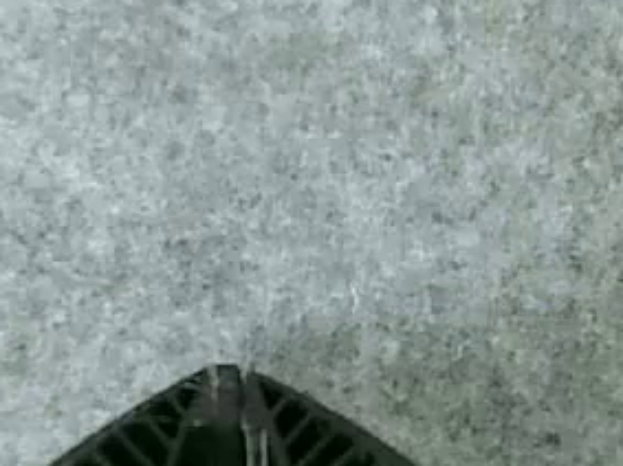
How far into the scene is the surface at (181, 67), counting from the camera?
Maybe 136 millimeters.
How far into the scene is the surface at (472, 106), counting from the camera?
Maybe 135 millimeters.
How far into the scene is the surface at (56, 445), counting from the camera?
Maybe 131 millimeters.
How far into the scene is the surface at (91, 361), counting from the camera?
Maybe 132 millimeters.
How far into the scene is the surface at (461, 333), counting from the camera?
Maybe 132 millimeters.
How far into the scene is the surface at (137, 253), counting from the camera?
Maybe 134 millimeters.
